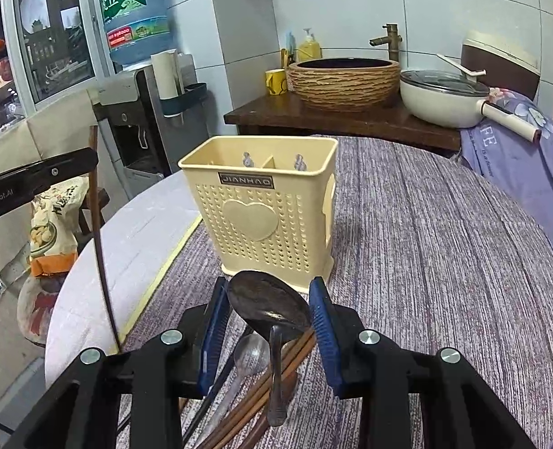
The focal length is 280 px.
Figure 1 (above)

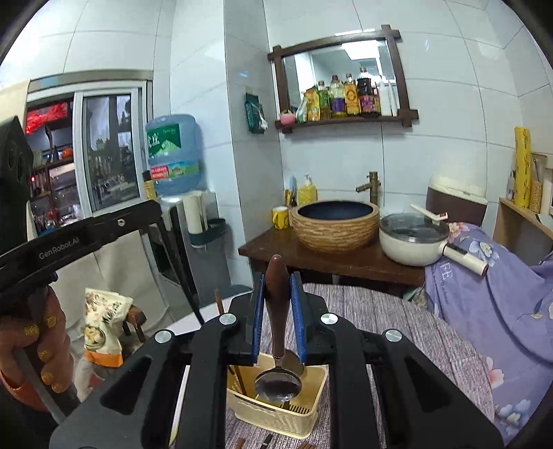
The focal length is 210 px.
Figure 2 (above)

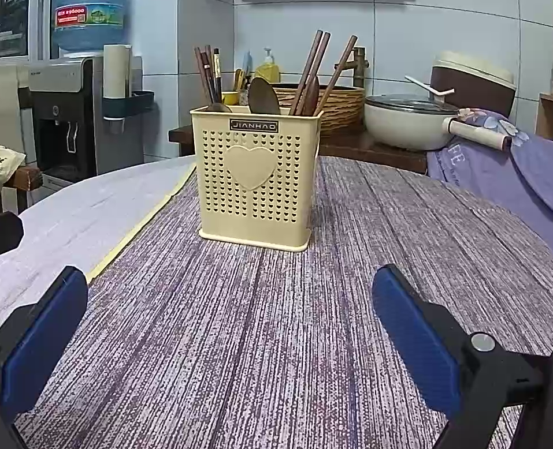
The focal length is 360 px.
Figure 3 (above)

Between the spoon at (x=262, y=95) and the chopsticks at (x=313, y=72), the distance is 68 millimeters.
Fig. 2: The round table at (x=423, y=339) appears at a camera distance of 335 millimeters.
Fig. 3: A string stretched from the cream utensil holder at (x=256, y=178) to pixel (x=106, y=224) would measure 220 millimeters.
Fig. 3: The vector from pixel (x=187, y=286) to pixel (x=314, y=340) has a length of 134 millimeters.
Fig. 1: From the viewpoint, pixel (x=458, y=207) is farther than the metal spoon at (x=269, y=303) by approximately 264 millimeters.
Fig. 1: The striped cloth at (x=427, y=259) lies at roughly 312 millimeters from the camera.
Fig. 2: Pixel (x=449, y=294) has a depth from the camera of 483 millimeters.
